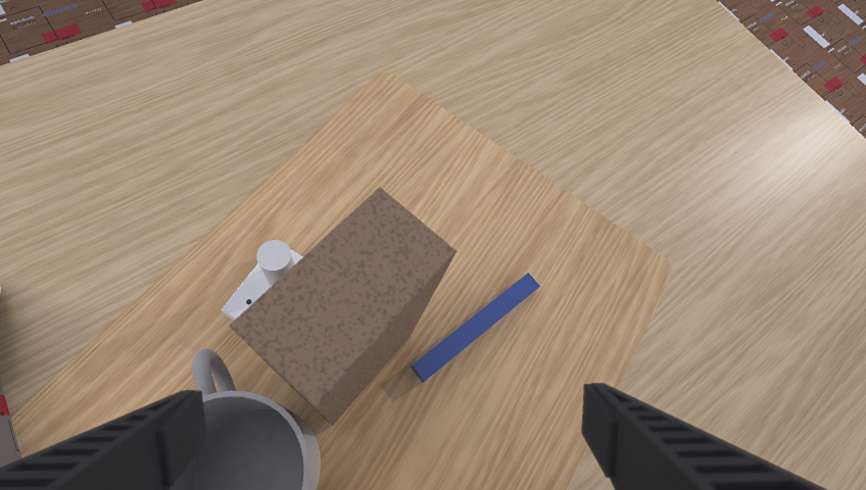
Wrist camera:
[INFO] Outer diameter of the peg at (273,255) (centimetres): 2
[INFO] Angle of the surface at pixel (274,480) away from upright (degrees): 90
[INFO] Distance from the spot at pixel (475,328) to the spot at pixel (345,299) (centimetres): 21
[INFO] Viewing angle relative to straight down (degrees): 25
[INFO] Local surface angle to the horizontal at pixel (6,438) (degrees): 90
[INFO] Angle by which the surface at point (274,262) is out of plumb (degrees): 90
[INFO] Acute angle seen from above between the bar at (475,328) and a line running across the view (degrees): 39
